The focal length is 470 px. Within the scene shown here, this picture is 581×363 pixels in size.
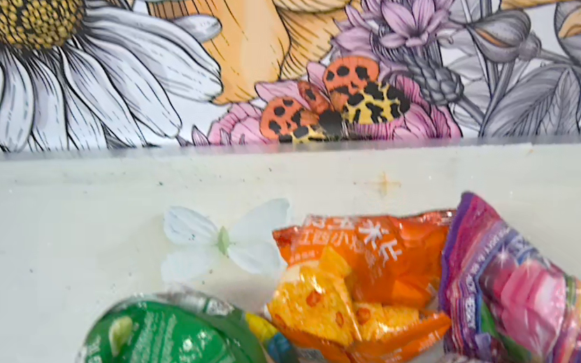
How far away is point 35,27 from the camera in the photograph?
0.470m

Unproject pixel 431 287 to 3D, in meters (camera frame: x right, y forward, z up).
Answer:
(0.087, 0.273, -0.062)

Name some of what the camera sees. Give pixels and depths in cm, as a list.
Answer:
- crumpled orange packet [358,292]: 24.2 cm
- purple-pink berry candy packet [561,336]: 20.0 cm

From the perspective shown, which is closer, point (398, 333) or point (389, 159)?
point (398, 333)

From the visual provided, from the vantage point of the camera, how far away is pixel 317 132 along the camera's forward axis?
50.2 centimetres

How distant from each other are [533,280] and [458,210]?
72 millimetres

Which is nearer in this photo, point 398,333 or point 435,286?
point 398,333

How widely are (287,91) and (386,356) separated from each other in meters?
0.303

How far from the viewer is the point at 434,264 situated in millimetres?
273

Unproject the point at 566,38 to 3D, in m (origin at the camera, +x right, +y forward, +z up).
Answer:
(0.259, 0.414, 0.124)

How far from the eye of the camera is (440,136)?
1.598 ft

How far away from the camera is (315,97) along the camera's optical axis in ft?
1.567

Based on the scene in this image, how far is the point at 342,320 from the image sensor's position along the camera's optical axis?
0.234 m

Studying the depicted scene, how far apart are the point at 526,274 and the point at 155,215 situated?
0.302m

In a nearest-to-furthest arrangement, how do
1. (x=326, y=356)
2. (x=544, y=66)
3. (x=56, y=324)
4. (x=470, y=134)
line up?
(x=326, y=356), (x=56, y=324), (x=544, y=66), (x=470, y=134)

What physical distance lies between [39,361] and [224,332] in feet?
0.540

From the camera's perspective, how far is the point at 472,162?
41.6cm

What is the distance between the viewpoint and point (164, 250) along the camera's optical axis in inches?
15.09
